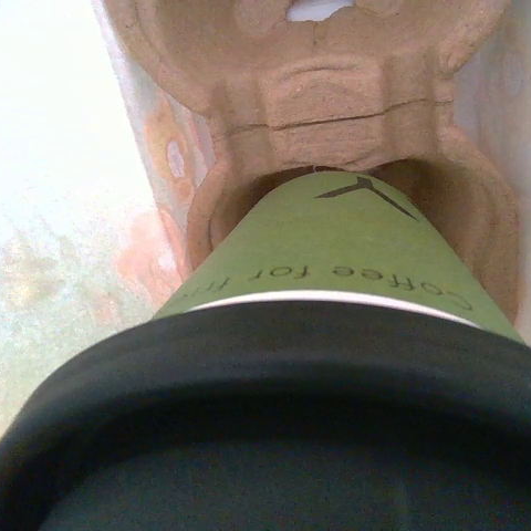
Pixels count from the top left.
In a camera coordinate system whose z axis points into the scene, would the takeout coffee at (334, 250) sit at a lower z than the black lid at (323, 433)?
no
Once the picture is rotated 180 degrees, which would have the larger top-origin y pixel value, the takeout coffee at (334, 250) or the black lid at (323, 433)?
the takeout coffee
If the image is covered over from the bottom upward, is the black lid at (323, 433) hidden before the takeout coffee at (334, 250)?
yes
